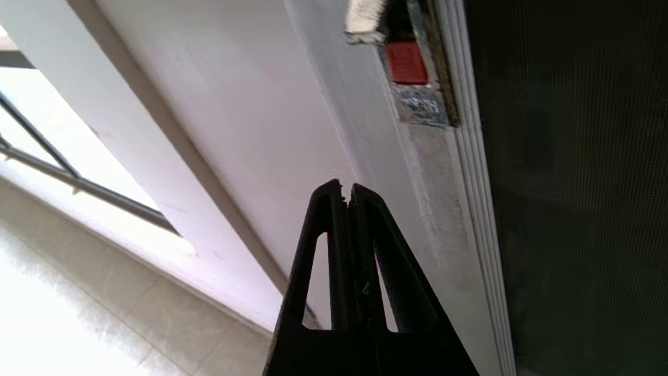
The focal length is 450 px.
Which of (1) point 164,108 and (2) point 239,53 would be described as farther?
(1) point 164,108

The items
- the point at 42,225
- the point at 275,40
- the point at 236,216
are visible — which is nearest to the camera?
the point at 275,40

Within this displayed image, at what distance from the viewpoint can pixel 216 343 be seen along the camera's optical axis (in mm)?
1857

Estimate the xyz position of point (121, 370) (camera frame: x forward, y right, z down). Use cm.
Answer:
(193.8, -96.3, 82.6)

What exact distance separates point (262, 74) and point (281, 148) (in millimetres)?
148

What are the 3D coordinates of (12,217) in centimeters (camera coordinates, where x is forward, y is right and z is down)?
(329.4, -246.4, 22.4)

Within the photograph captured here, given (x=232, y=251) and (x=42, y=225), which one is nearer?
(x=232, y=251)

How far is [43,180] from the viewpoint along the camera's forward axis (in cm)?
250.9

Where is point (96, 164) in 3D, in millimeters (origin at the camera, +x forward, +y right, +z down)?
(1784, -970, -98)

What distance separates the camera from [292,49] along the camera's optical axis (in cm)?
55.2

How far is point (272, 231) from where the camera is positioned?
3.381 feet

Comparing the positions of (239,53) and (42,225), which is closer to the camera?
(239,53)

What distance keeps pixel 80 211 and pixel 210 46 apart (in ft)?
7.435

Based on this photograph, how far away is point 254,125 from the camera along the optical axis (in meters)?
0.743

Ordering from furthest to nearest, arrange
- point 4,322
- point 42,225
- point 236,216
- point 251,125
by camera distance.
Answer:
point 42,225 → point 4,322 → point 236,216 → point 251,125

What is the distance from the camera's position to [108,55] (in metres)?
0.801

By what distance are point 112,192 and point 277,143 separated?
1494mm

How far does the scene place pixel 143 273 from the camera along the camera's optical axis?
7.655ft

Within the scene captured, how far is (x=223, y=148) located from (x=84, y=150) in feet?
3.762

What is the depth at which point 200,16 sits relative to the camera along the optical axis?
2.027 feet

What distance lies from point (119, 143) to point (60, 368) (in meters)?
1.584

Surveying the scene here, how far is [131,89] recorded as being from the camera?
0.841 metres

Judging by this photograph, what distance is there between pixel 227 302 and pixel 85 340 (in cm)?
91.1
